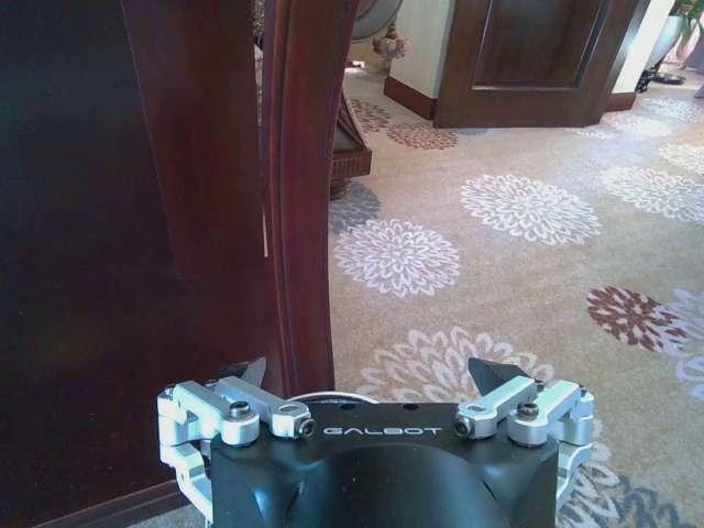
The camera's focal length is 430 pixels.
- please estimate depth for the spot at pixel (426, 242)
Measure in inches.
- The camera is 46.1 inches from the spot at pixel (426, 242).
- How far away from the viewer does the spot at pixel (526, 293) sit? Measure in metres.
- I'd say 1.025 metres.
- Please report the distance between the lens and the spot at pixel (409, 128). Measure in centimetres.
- 187.6 centimetres from the camera.
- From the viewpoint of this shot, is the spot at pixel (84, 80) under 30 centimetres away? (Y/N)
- N
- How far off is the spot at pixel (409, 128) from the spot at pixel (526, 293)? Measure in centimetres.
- I get 109.3 centimetres.
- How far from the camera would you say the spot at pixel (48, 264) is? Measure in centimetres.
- Somewhere near 74.4 centimetres.
